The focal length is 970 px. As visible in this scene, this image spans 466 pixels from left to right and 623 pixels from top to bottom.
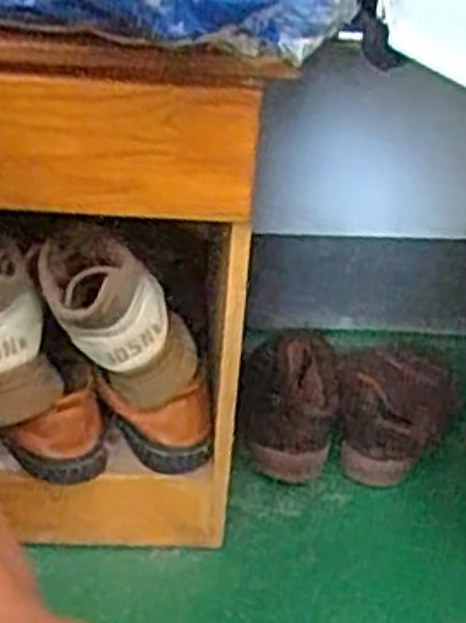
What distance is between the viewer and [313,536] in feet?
3.26

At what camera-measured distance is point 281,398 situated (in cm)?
107.7

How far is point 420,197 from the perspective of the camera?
1.26 m

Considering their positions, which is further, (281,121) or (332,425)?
(281,121)

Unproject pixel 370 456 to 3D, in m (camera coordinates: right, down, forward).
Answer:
(0.149, 0.158, 1.041)

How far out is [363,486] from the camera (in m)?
1.03

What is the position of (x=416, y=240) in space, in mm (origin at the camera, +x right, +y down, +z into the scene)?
(242, -93, 1287)

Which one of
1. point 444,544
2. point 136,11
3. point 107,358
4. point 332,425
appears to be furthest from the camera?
point 332,425

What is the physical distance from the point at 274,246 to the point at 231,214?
0.58m

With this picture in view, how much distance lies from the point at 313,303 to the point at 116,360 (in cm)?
56.3

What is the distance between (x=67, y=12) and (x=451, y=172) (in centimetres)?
69.8

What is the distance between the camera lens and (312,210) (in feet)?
4.31

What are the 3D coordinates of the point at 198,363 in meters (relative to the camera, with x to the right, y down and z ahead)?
(-0.031, 0.048, 0.884)

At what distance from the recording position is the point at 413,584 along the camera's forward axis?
930 millimetres

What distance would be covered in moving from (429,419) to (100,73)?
55.0cm

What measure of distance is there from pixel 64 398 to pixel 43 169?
0.22m

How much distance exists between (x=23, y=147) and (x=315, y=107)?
1.785 feet

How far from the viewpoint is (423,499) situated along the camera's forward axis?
1.00m

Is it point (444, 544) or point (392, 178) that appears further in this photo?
point (392, 178)

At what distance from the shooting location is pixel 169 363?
2.891 feet

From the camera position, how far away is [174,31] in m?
0.59

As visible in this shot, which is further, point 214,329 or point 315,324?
point 315,324

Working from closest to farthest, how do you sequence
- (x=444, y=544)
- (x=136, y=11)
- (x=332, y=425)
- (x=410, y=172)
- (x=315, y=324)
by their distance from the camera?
(x=136, y=11)
(x=444, y=544)
(x=332, y=425)
(x=410, y=172)
(x=315, y=324)
